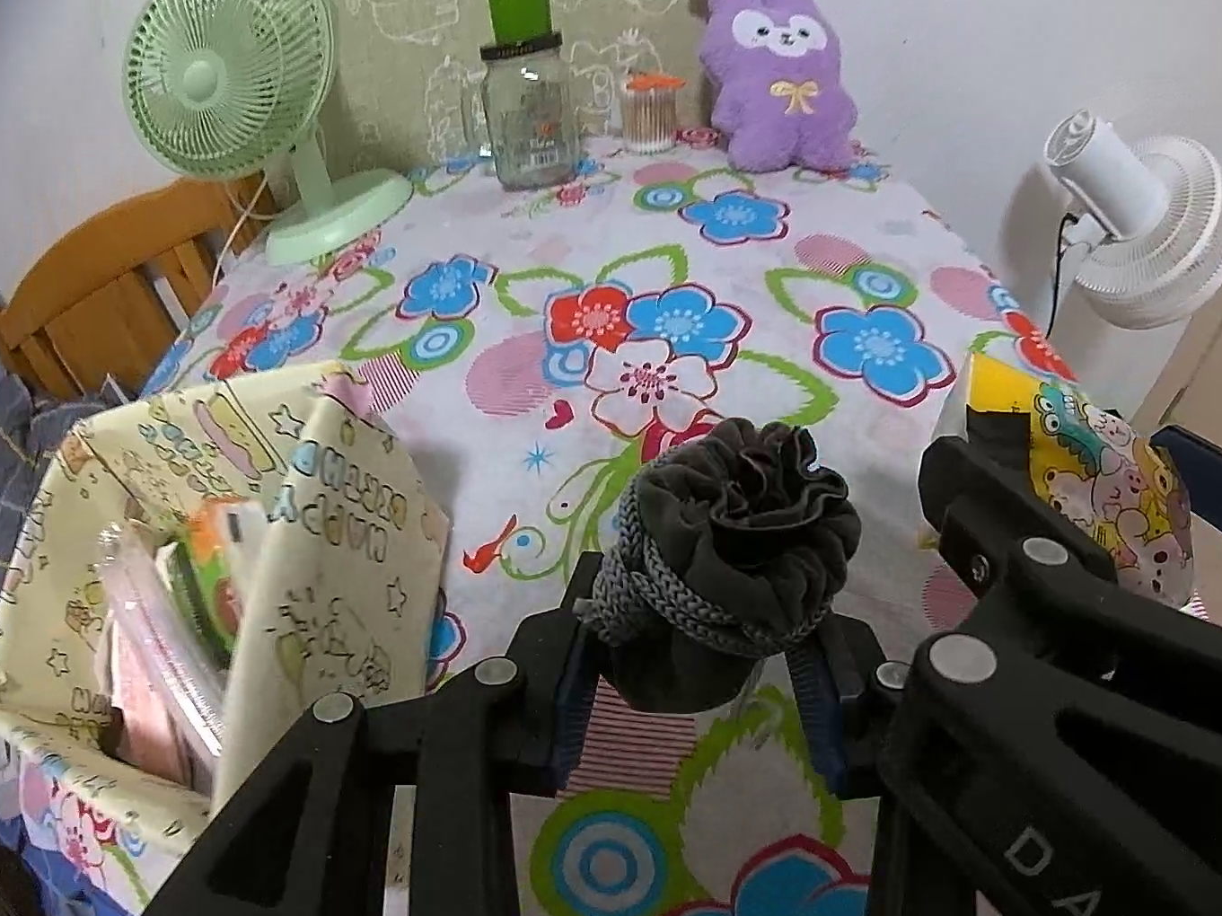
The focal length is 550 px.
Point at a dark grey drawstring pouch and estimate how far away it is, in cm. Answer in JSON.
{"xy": [739, 553], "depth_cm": 8.0}
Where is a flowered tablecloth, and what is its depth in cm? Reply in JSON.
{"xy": [685, 230], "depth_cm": 38.5}
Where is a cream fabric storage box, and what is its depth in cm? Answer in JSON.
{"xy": [344, 517], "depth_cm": 13.7}
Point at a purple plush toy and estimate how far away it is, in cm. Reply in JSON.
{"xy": [779, 82], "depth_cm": 41.8}
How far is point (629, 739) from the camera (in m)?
0.165
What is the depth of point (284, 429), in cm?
15.7
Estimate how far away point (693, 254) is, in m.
0.362
